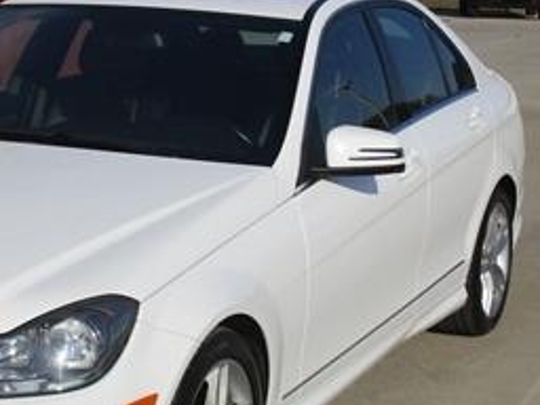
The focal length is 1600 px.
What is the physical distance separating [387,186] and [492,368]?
143 centimetres

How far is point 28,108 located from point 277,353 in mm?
1462

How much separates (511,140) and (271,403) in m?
2.97

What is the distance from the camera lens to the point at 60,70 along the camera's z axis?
18.9 ft

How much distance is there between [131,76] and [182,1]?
47cm

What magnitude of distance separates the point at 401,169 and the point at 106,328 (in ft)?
4.97

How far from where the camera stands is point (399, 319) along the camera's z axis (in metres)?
5.98

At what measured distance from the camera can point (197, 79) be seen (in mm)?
5521

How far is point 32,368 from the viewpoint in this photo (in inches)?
156

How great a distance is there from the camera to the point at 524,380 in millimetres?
6629

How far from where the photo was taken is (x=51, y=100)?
5.64 m

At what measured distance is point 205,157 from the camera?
512 cm

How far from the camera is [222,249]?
14.8 feet

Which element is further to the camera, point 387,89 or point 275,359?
point 387,89

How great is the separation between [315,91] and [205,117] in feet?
1.27

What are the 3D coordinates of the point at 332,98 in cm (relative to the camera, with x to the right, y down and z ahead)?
(22, -36, 561)

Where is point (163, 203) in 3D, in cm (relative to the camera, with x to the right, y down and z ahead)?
(-31, 0, 464)

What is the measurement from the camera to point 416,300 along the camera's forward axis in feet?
20.2

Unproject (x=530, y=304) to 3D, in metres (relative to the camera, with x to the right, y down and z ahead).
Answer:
(1.27, 0.50, 8.01)
